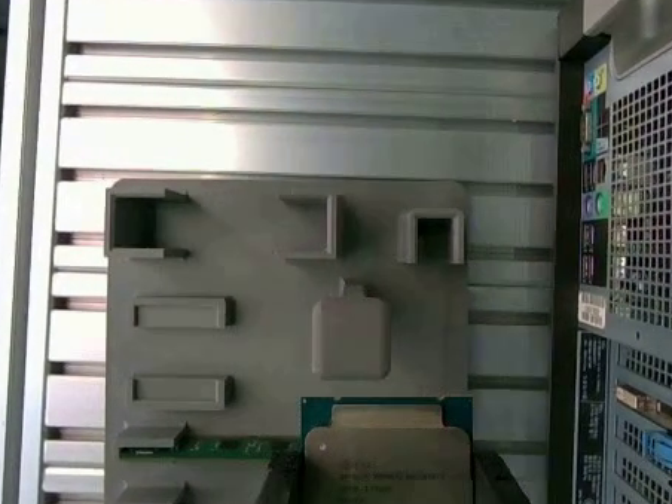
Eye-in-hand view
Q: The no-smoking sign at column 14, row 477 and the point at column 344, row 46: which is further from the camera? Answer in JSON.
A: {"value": null}
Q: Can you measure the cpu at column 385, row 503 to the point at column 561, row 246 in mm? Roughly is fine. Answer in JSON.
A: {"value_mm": 239}
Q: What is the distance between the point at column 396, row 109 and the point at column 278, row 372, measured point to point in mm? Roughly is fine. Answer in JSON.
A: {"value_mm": 176}
